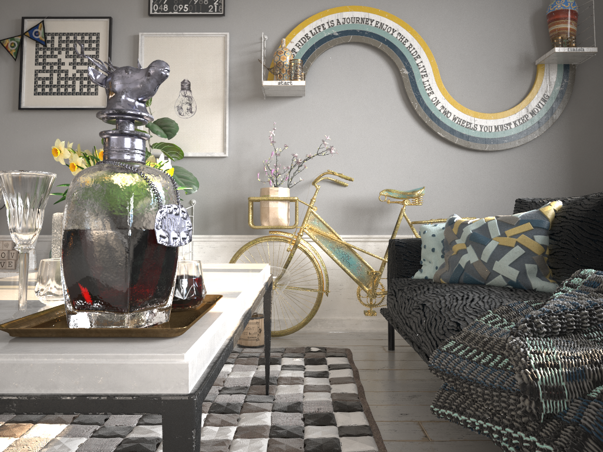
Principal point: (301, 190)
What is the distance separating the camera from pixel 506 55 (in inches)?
132

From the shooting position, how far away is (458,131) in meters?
3.29

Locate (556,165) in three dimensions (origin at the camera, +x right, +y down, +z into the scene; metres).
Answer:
(1.62, -0.16, 3.31)

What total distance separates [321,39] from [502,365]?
2.65 m

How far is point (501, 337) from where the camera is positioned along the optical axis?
3.93 ft

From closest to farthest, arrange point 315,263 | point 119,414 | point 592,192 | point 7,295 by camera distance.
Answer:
point 119,414 < point 7,295 < point 315,263 < point 592,192

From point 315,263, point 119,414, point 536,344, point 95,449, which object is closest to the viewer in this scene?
point 119,414

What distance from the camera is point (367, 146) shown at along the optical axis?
10.9ft

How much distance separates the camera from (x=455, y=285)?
2125 mm

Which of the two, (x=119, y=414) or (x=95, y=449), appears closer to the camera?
(x=119, y=414)

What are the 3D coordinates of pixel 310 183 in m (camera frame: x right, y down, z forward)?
(0.06, -0.04, 3.31)

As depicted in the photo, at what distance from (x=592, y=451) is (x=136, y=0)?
3445mm

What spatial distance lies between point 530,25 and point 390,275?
1.95 m

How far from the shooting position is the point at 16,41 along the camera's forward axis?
131 inches

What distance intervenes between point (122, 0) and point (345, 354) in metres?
2.61

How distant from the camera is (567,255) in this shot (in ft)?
6.26

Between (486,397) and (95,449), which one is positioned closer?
(486,397)

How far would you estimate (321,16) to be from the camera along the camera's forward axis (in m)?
3.35

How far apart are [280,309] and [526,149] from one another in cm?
186

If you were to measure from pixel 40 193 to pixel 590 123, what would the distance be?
3421 millimetres

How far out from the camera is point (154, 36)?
3356 mm

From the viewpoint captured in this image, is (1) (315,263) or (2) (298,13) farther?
(2) (298,13)

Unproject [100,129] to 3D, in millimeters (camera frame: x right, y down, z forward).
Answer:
(-1289, -389, 3339)
